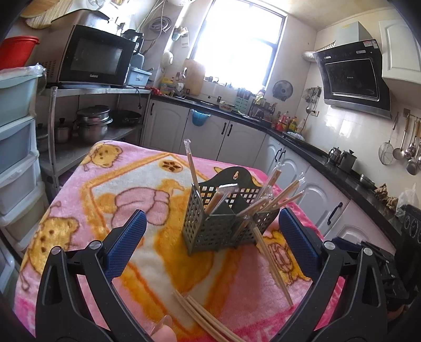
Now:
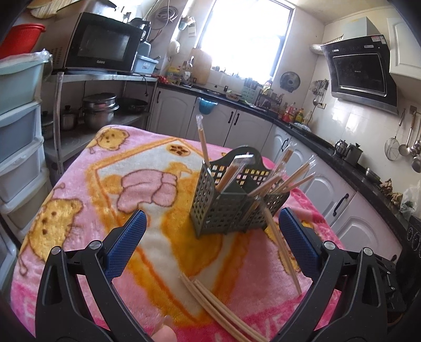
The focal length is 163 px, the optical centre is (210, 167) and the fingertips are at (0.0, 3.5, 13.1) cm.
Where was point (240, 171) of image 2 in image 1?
[227, 196]
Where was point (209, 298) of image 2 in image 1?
[201, 313]
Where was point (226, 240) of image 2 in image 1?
[218, 257]
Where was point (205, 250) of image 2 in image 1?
[197, 267]
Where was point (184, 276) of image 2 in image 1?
[177, 292]
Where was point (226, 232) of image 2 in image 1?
[217, 249]
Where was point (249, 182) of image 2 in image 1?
[239, 200]
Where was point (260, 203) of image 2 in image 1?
[249, 222]
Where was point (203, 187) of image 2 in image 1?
[192, 207]
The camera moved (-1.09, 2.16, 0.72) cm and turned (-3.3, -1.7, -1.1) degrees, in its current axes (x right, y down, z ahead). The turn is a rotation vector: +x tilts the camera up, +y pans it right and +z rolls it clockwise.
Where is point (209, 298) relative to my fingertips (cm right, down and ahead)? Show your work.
In image 1: (201, 313)
Lens distortion: too large to triangulate
Estimated depth ≈ 17.7 cm
Right of the camera ≈ -0.1 cm
Down from the camera ≈ 18.9 cm
Offset = (right, down, depth) - fingertips = (-0.1, 18.9, 17.7) - (0.0, 3.5, 13.1) = (-0.1, 15.4, 4.6) cm
Is that point where the fingertips would close? no
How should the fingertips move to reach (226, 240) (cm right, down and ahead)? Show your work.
In image 1: (218, 257)
Lens distortion: too large to triangulate
Estimated depth ≈ 29.5 cm
Right of the camera ≈ 3.3 cm
Down from the camera ≈ 14.3 cm
Offset = (right, down, depth) - fingertips = (3.3, 14.3, 29.5) - (0.0, 3.5, 13.1) = (3.3, 10.8, 16.4) cm
Is that point where the fingertips would close? no
